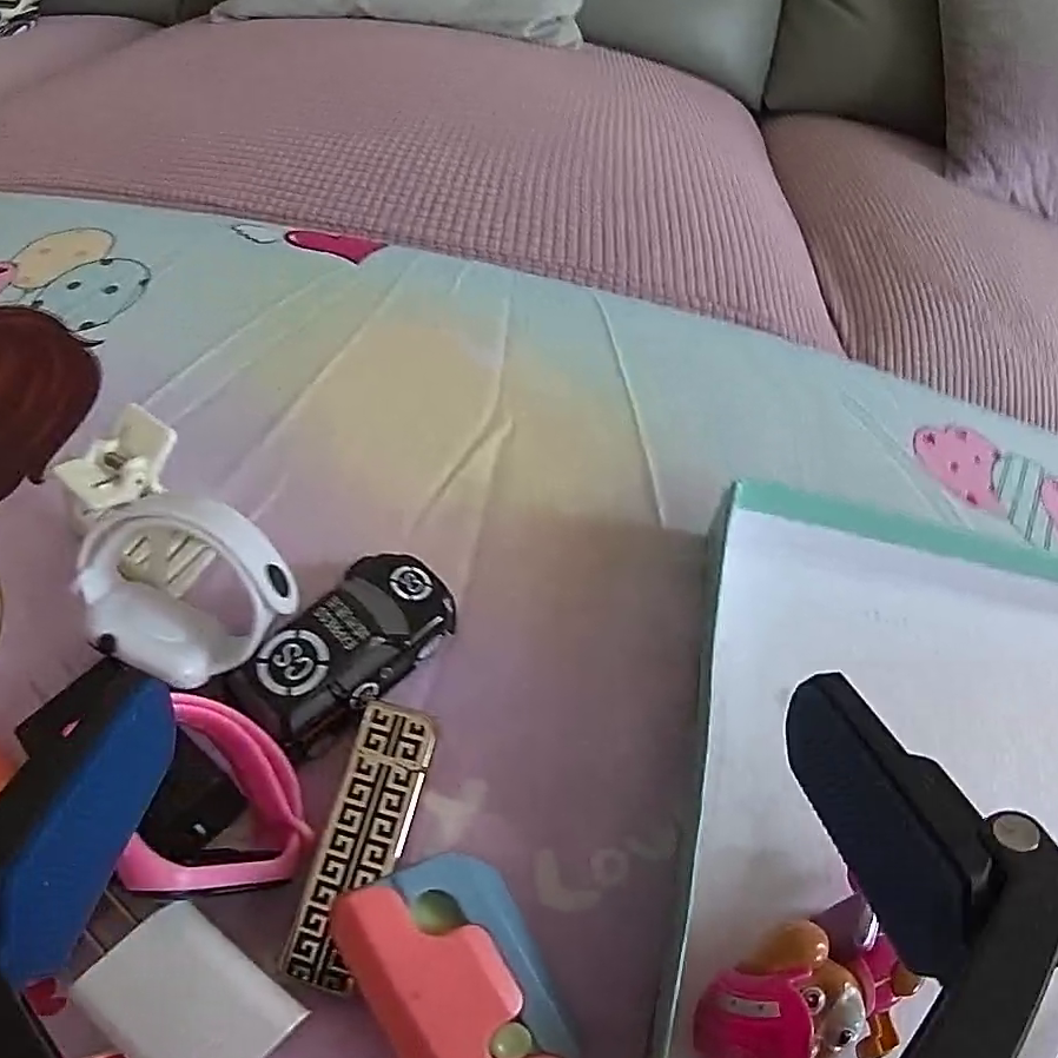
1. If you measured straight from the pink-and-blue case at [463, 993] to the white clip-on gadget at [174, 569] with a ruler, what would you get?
14.6 cm
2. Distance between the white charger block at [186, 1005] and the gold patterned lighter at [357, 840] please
6.1 cm
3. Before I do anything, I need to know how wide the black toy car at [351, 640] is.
3.2 cm
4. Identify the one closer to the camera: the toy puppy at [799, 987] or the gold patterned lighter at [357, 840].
the toy puppy
